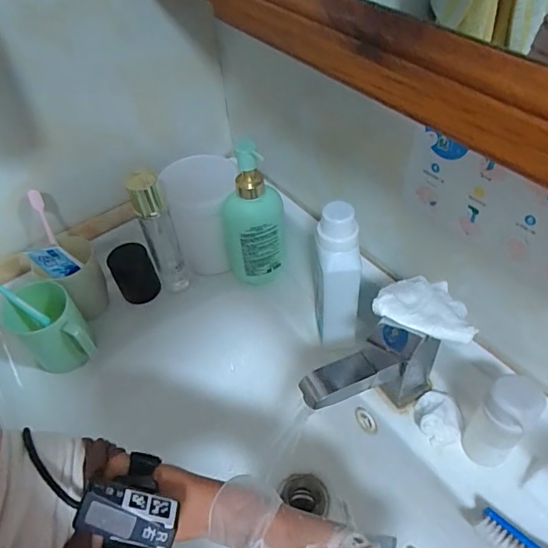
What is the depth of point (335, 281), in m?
0.501
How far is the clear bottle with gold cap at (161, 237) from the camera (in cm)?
62.6
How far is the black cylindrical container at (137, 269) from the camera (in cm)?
66.7
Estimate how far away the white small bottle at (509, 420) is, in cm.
44.4
